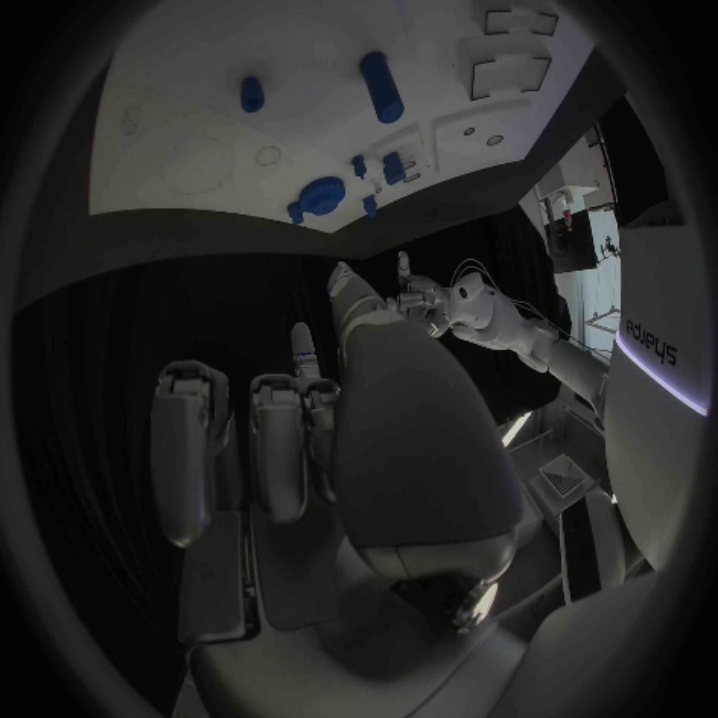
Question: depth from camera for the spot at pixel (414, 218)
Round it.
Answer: around 48cm

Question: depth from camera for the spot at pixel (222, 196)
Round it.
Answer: around 16cm

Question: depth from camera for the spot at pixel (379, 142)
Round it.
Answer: around 17cm

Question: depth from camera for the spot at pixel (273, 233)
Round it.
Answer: around 31cm

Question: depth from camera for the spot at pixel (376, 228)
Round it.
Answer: around 49cm

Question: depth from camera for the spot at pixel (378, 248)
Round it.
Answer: around 72cm

